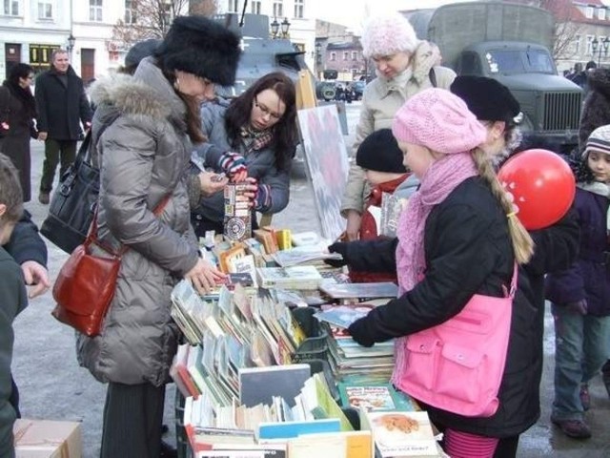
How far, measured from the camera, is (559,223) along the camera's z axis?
2.70 metres

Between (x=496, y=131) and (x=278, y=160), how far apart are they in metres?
1.31

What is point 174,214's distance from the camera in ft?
8.91

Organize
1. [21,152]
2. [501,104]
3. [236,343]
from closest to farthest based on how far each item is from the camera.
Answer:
[236,343], [501,104], [21,152]

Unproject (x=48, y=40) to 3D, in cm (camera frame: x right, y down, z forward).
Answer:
(-1622, -1188, 4541)

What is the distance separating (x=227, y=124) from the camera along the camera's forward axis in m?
3.83

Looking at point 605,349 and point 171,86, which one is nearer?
point 171,86

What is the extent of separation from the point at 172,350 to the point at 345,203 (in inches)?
64.4

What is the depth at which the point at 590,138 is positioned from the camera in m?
3.64

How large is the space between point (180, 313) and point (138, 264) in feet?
0.92

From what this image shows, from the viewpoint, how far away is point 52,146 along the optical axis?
32.7ft

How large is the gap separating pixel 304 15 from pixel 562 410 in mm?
53868

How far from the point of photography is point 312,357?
8.16ft

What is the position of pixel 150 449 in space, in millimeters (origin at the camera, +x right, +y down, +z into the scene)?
(-602, 858, 2797)

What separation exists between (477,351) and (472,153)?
624 mm

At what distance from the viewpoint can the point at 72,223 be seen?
2949mm

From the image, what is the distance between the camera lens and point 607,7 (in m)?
78.3

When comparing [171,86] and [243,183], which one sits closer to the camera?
[171,86]

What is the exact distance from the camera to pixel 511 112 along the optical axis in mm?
2883

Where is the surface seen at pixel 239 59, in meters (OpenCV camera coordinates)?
(-0.27, -0.70, 2.96)

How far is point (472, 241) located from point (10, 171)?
142 cm

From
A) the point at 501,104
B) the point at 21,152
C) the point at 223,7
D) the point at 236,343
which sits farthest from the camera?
the point at 223,7
